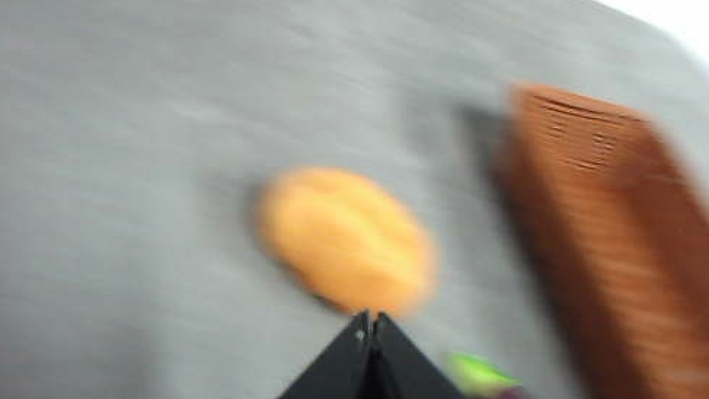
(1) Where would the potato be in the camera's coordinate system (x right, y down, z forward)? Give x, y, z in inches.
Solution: (-0.4, 0.7, 12.5)
